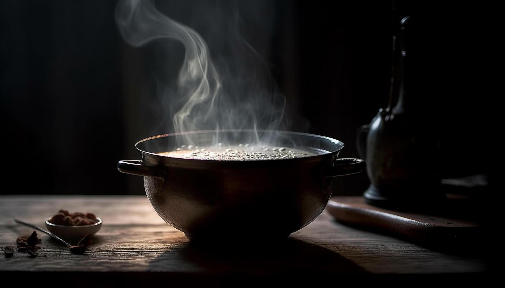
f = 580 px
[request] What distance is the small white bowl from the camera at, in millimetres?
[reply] About 730mm.
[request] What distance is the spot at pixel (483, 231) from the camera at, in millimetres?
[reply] About 697mm.
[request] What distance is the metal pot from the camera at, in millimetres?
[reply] About 624mm.
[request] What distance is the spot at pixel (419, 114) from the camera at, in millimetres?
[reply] About 808mm.
